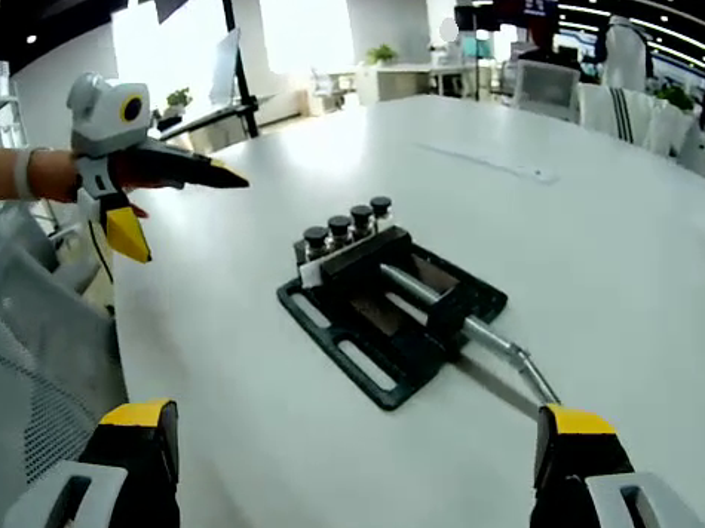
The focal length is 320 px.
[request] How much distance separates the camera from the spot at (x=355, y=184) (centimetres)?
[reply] 45.7 cm
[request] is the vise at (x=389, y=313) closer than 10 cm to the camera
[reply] no
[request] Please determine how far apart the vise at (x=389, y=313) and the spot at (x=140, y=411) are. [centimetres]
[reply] 16.7 cm
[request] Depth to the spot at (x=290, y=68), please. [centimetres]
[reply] 422.3 cm
